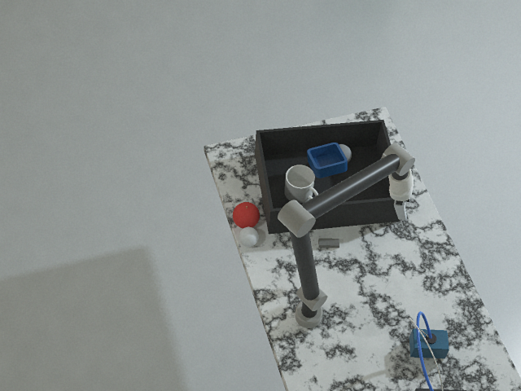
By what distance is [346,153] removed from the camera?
2804mm

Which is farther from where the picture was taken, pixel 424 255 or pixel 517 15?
pixel 517 15

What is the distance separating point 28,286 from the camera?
11.054ft

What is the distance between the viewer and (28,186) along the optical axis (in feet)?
11.89

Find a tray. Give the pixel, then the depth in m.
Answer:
(327, 160), 2.764 m

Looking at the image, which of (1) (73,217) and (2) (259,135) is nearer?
(2) (259,135)

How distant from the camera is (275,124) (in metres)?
3.86

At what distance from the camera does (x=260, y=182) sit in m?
2.79

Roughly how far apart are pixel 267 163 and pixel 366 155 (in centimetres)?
31.7

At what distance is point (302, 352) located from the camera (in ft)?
8.15

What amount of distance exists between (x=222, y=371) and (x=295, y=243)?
124.4 cm

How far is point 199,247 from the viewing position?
11.470ft

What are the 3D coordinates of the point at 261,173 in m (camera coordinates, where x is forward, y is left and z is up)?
(2.728, -0.004, 0.065)

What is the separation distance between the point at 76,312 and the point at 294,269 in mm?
1049

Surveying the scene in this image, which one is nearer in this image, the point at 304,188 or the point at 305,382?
the point at 305,382

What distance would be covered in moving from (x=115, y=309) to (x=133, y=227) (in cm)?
35.8

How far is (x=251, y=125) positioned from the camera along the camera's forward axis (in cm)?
385.1

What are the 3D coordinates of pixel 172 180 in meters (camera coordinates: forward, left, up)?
(3.672, 0.357, 0.061)

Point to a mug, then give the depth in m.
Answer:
(299,184), 2.799 m
